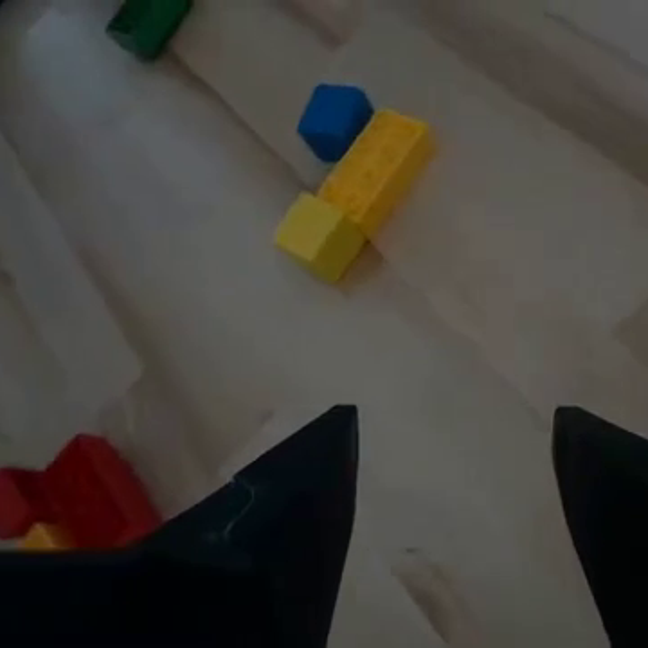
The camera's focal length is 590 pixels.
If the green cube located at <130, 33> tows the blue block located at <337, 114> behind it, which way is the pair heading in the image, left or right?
left
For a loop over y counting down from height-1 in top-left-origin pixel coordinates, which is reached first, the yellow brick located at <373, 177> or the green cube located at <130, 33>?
the yellow brick
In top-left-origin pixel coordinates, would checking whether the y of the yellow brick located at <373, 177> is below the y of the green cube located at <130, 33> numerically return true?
no
